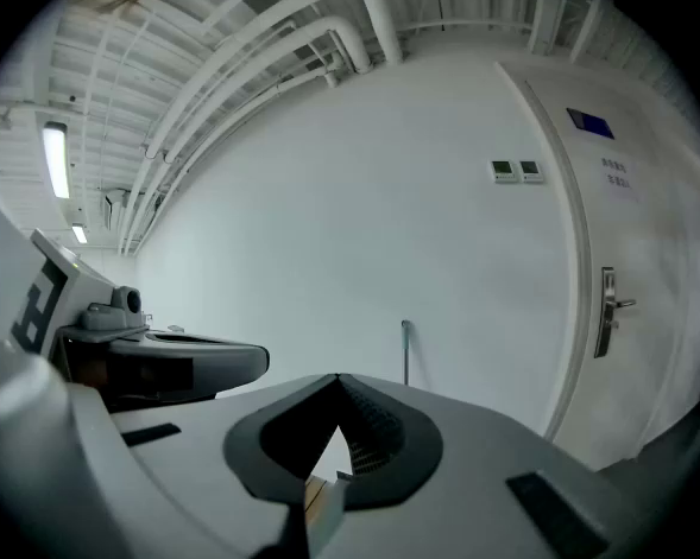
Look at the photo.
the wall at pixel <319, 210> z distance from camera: 74.1 cm.
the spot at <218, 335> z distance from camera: 106.7 cm.
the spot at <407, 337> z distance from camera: 60.9 cm.
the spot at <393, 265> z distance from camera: 63.3 cm.
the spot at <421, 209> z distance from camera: 59.1 cm.
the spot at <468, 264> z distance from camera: 53.9 cm.
